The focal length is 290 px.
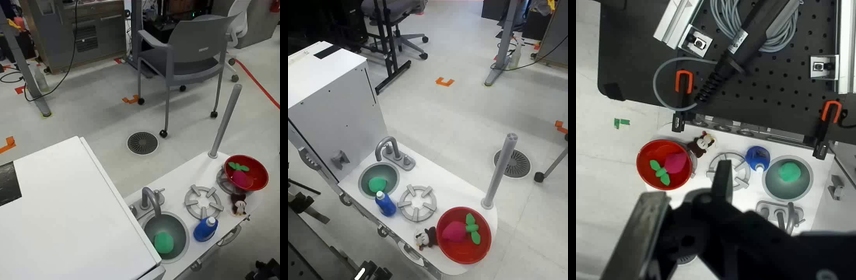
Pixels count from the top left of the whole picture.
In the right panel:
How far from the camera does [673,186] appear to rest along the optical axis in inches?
35.28

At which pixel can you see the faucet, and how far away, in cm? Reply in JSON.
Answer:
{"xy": [791, 217], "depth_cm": 90.8}

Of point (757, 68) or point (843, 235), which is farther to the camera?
point (757, 68)

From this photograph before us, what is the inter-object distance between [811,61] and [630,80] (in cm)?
32.3

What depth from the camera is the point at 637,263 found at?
3.40 inches

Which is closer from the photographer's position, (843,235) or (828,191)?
(843,235)

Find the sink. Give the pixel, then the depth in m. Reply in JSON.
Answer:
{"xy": [789, 194], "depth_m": 0.913}

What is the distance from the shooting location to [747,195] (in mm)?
939

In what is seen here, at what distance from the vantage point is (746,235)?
0.286ft

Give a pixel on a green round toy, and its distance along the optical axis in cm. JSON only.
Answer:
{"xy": [790, 172], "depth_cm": 89.5}

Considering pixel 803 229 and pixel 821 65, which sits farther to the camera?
pixel 803 229

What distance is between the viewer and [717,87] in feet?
1.606

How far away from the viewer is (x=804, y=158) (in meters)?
0.865

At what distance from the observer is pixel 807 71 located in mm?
478

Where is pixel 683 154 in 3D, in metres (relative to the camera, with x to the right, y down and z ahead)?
(-0.093, 0.043, 0.873)

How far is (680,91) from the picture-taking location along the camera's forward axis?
0.515 m

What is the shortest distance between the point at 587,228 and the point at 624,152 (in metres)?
0.500

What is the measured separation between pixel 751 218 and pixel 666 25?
18.01 inches

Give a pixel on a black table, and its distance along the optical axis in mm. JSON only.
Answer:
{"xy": [763, 93], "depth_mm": 504}

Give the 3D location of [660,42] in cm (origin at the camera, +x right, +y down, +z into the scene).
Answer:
(-9.2, -16.7, 51.2)

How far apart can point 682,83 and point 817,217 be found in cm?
67.3
